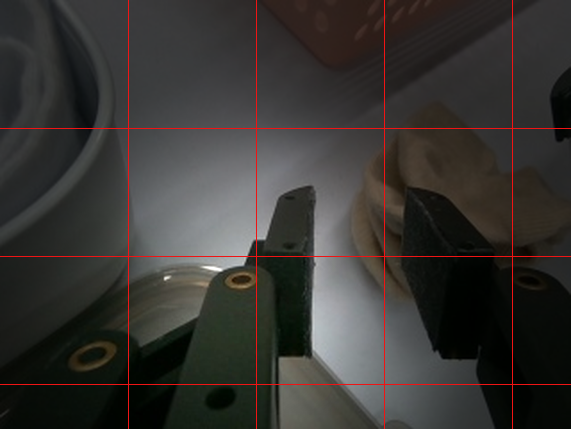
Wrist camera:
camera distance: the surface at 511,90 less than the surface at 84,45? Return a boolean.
False
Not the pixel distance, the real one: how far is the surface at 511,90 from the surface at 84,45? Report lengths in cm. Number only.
23.7
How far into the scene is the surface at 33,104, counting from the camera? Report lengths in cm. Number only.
6.9
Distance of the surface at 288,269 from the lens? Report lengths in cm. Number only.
7.0
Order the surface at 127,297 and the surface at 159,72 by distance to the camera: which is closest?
surface at 127,297
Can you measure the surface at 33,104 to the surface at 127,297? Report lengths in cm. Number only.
8.2
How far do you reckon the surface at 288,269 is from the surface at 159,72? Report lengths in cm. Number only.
14.5
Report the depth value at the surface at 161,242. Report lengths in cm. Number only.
15.0
